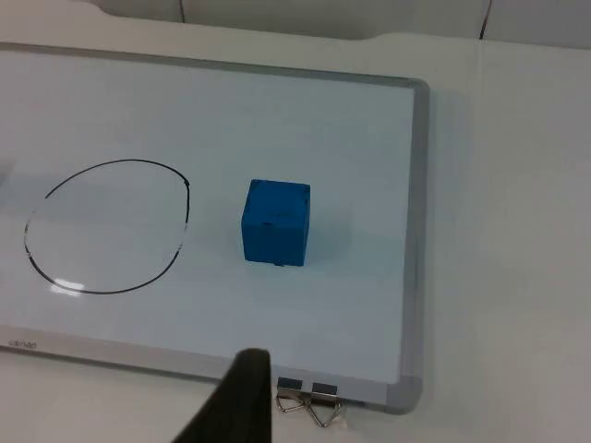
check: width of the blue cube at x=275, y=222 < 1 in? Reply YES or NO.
NO

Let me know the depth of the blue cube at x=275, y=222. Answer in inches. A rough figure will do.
17 in or so.

